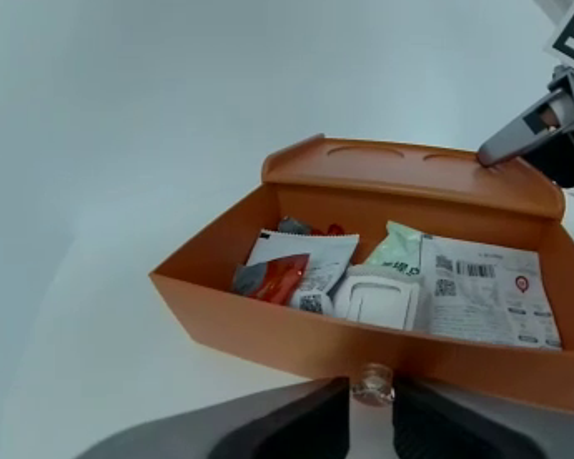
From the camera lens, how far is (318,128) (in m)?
0.421

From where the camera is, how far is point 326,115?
1.368 ft

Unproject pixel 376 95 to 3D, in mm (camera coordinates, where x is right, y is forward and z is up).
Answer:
(152, 429, 257)

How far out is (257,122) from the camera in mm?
384

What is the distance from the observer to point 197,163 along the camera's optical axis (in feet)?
1.226

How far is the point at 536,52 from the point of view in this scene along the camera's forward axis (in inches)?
16.74

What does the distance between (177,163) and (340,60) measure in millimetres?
297

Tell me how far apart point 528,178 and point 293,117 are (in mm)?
341

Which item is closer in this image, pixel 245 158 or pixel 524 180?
pixel 524 180

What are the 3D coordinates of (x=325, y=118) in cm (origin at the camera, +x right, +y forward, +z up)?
(5.7, 41.7, 18.9)

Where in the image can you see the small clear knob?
(373,383)

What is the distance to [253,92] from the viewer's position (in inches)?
14.32

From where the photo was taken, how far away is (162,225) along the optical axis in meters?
0.329

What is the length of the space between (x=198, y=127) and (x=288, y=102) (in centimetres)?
13.7

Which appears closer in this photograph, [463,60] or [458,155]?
[458,155]

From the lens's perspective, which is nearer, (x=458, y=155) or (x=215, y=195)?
(x=458, y=155)

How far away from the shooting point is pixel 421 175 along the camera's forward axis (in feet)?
0.601

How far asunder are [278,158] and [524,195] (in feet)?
0.699
